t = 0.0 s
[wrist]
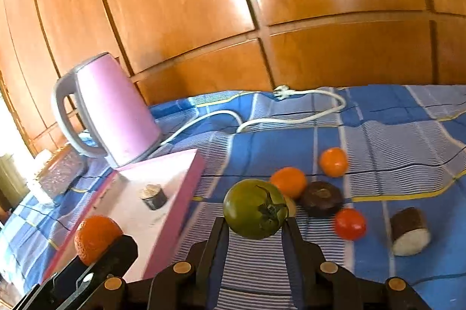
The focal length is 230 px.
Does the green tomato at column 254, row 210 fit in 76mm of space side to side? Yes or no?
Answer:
yes
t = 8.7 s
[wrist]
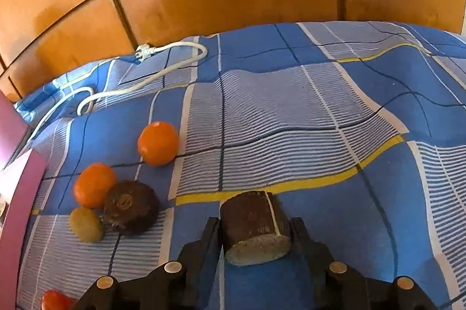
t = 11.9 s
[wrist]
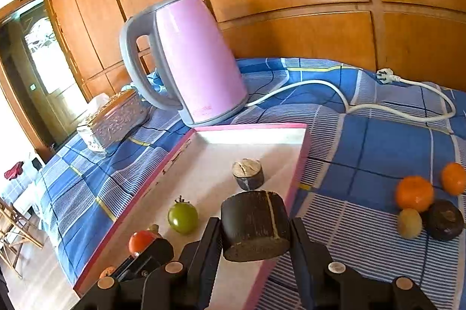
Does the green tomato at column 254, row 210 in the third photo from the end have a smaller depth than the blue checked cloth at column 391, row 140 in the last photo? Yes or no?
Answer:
yes
